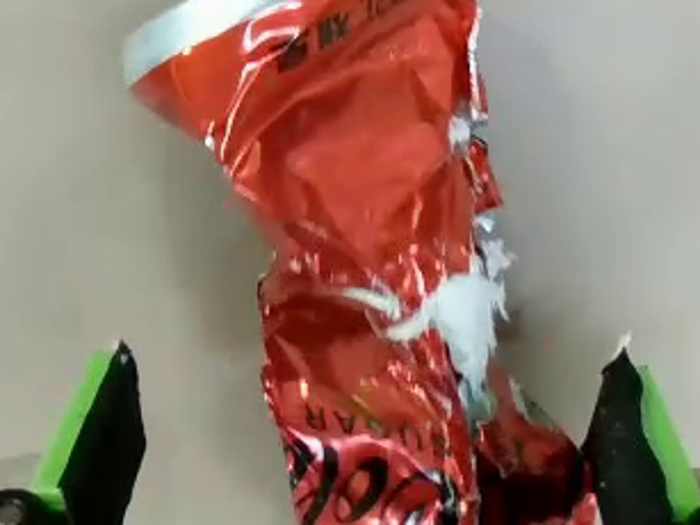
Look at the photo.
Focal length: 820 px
Seen from the camera, the red crushed can at pixel (352, 211) lies at a depth of twelve centimetres.
The camera depth at the surface at (673, 90) is fifteen centimetres.
Taking the surface at (315, 478) as the reference, the surface at (635, 167) is farther away by three centimetres.
From the viewpoint of this photo, the surface at (290, 101) is twelve centimetres away.
